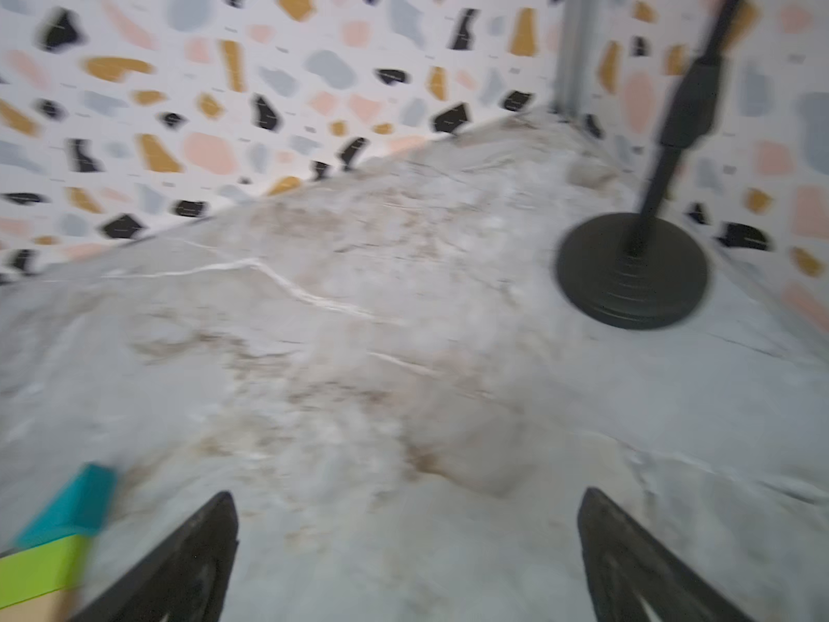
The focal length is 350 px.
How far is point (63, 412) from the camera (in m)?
0.33
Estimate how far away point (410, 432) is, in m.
0.25
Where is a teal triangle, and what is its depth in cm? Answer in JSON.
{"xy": [75, 512], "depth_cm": 23.9}
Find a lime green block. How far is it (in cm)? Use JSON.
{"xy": [38, 571], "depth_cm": 23.0}
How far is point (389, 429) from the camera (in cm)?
25.8
